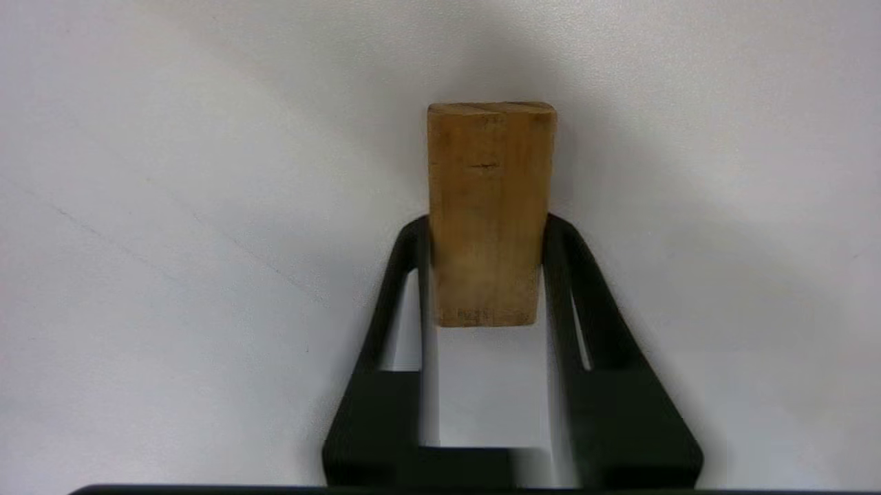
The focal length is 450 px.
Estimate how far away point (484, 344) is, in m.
0.189
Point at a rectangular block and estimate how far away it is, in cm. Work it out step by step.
Position in the image: (491, 138)
Endpoints: (429, 214), (546, 214)
Apparent span = 546 - 429 = 117 px
True span ≈ 3.3 cm
Distance = focal length × true span / apparent span = 450 × 3.3 / 117 = 12.7 cm
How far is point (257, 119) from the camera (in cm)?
15.1
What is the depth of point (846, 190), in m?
0.167
